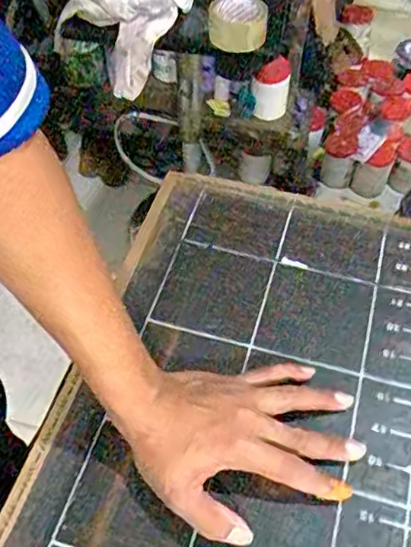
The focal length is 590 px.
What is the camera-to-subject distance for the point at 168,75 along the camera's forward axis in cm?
168.4

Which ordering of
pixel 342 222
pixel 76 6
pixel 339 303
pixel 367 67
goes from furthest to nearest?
pixel 367 67 → pixel 76 6 → pixel 342 222 → pixel 339 303

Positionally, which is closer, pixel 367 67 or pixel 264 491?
pixel 264 491

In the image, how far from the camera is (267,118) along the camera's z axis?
1.690m

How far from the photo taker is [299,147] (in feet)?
5.938

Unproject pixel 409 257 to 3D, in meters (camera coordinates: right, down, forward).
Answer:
(0.207, -0.016, 0.596)

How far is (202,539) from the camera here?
45.1 cm

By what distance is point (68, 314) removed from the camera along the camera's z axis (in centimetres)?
42.6

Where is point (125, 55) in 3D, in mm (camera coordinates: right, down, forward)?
(-138, -376, 1004)

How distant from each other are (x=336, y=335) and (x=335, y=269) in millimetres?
77

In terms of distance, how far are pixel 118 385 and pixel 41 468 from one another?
102 millimetres

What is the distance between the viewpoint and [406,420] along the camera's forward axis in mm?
501

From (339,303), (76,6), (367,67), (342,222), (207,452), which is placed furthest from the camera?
(367,67)

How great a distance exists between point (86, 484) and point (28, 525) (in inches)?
1.96

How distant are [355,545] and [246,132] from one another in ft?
4.620

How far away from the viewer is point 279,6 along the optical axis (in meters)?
1.460

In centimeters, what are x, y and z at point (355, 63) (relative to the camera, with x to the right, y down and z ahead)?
(50.8, -71.4, 196.7)

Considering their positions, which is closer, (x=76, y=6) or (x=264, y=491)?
(x=264, y=491)

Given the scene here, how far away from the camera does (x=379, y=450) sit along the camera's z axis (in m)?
0.486

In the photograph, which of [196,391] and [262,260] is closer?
[196,391]

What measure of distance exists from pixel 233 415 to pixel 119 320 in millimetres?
117

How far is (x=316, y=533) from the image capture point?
450mm

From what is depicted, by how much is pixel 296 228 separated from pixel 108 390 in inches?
10.98
